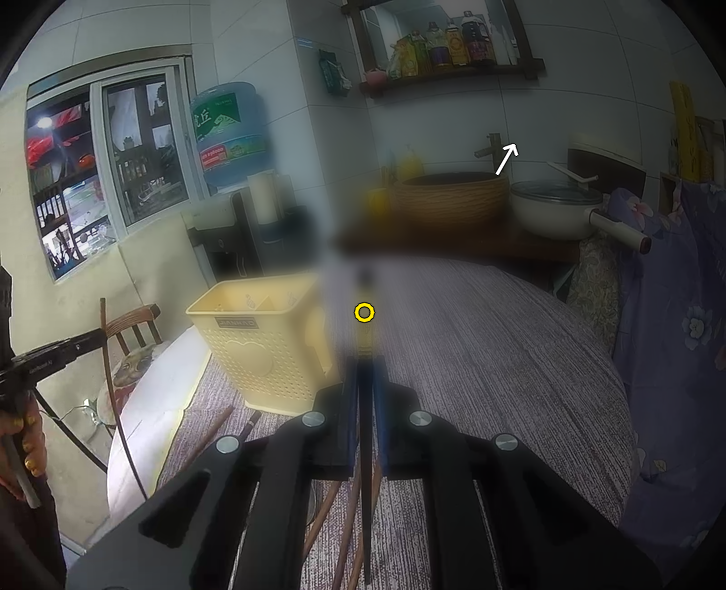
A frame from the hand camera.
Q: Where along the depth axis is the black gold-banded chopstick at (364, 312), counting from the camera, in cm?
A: About 12.1 cm.
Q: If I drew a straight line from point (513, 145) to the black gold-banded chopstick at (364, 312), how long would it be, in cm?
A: About 108.5 cm.
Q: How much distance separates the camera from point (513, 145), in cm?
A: About 84.4 cm.
